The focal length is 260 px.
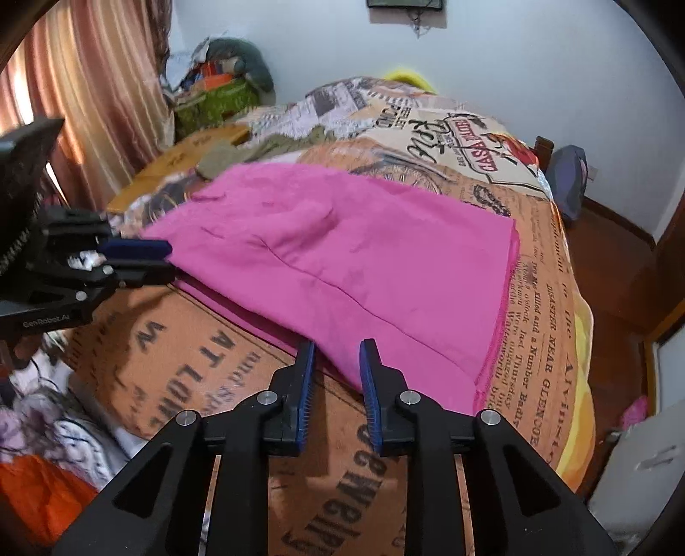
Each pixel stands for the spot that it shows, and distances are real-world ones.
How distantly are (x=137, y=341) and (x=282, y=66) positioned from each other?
6.173 feet

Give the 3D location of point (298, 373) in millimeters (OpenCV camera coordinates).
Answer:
(-13, 33, 93)

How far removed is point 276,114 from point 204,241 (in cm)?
104.9

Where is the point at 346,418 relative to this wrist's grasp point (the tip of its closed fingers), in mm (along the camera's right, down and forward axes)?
(5, 33, -5)

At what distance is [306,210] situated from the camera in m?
0.213

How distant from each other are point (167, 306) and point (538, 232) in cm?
41.5

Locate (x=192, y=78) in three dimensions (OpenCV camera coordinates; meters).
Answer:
(-0.969, -1.402, 1.182)

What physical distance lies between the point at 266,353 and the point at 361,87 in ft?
2.636

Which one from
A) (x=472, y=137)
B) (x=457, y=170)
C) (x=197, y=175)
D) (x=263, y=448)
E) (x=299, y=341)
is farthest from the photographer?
(x=197, y=175)

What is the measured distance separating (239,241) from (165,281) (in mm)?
61

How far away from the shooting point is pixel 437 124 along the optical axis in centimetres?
51.5

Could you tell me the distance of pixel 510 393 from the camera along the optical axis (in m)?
0.164

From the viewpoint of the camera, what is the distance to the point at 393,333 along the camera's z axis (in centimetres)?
17.1

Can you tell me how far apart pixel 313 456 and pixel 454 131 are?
0.629 metres

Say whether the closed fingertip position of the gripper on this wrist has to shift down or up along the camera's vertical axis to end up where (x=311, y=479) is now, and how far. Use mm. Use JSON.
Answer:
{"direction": "down", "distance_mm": 55}

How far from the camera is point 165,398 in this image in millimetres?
110

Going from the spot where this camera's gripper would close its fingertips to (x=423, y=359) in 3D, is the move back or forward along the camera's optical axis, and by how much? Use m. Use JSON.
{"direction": "forward", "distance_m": 0.034}

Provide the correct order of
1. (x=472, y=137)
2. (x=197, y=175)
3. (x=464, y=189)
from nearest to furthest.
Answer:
(x=464, y=189), (x=472, y=137), (x=197, y=175)

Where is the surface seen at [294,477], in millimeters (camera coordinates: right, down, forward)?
(-19, 90, 98)

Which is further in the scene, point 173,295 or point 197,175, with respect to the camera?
point 197,175

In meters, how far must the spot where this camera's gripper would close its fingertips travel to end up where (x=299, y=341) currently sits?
0.025

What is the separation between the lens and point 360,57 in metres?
1.105

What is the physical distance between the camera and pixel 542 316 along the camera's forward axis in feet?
0.648

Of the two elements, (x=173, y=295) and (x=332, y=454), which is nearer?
(x=332, y=454)

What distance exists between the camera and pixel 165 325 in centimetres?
13.9

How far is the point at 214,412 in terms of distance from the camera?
10.8 centimetres

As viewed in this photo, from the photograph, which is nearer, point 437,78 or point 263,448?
point 263,448
